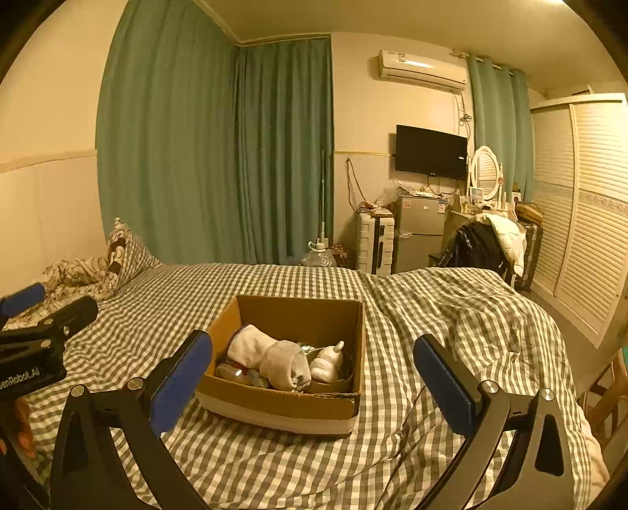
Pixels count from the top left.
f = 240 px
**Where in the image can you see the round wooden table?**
can't see any round wooden table

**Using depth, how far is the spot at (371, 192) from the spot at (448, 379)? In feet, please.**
7.2ft

